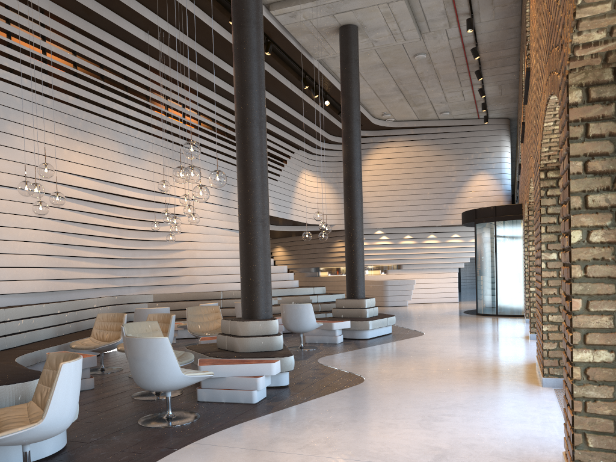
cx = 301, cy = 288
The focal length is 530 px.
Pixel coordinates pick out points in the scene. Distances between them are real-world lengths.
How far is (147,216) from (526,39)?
7.25m

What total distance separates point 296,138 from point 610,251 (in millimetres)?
14425

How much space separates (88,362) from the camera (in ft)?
19.7

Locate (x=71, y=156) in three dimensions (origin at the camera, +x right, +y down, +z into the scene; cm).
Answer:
(-354, -203, 817)

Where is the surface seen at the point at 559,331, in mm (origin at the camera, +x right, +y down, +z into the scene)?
(2607, 439, 5373)

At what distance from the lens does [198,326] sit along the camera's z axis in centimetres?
844

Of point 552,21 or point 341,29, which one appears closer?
point 552,21

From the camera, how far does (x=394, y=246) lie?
18.8 meters

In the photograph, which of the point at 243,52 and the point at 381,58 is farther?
the point at 381,58

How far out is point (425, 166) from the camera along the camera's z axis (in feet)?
58.5

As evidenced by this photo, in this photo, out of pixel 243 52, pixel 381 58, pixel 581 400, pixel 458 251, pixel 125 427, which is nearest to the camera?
pixel 581 400

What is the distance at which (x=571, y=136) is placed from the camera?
107 inches

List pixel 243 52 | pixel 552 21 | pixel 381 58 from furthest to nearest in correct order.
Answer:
pixel 381 58
pixel 243 52
pixel 552 21

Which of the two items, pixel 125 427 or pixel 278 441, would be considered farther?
pixel 125 427

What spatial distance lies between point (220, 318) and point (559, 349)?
5.06 metres

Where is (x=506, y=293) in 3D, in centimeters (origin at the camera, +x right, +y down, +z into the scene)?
(510, 12, 1319)

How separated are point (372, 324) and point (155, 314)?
13.4ft

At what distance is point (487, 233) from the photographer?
44.2 ft

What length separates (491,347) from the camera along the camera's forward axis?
27.0ft

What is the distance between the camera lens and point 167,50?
994cm

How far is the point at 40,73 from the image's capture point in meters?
7.65

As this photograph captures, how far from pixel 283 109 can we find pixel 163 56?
4521 mm

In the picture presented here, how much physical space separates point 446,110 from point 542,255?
40.7 ft
